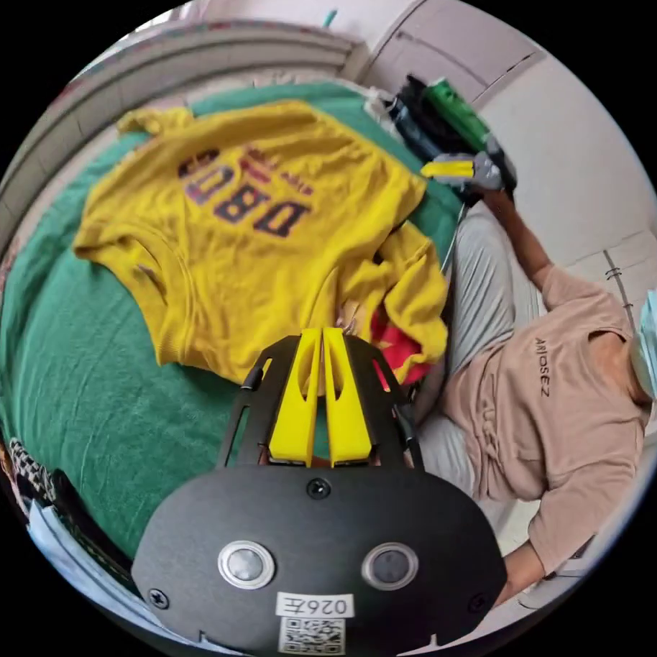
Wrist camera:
Prompt: What distance separates the spot at (x=415, y=315) from the camera?
Response: 33.5cm.

Prompt: What's the range from the camera to the spot at (x=307, y=176)?
Response: 36.4cm.

Prompt: I'd like the distance from the camera to the spot at (x=343, y=211).
Response: 37.4cm.

Prompt: Tell me the distance between the camera and the spot at (x=265, y=249).
Response: 30.9cm.

